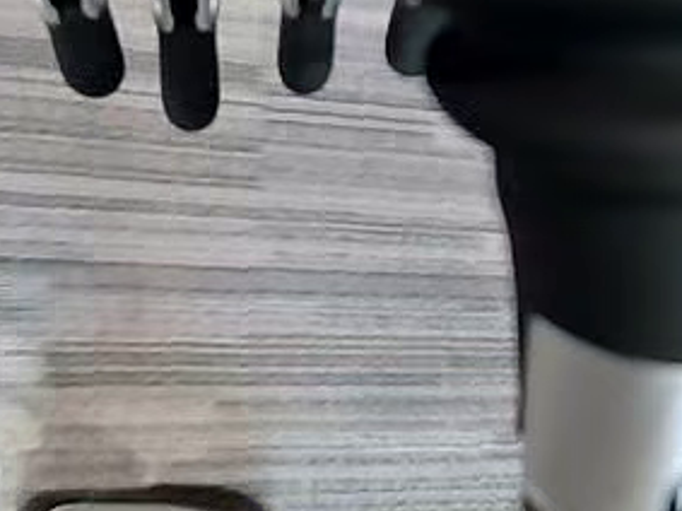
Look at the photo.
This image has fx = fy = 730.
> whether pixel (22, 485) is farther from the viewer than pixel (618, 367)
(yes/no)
yes
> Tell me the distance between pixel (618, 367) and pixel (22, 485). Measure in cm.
54.3
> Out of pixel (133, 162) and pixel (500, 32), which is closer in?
pixel (500, 32)
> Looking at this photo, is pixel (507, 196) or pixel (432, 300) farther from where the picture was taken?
pixel (432, 300)
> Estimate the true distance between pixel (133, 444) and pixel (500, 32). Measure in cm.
54.9
